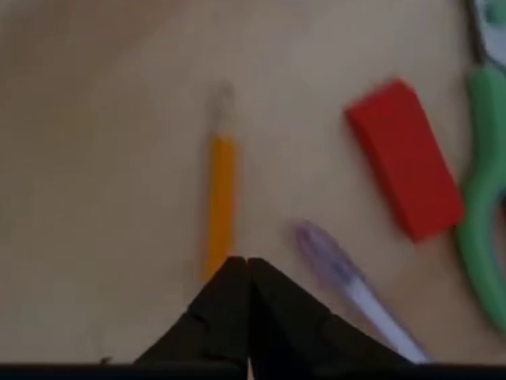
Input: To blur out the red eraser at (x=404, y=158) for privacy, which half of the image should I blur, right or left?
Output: Right
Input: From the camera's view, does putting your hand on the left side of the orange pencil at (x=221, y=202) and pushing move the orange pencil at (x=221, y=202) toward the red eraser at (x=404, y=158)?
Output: Yes
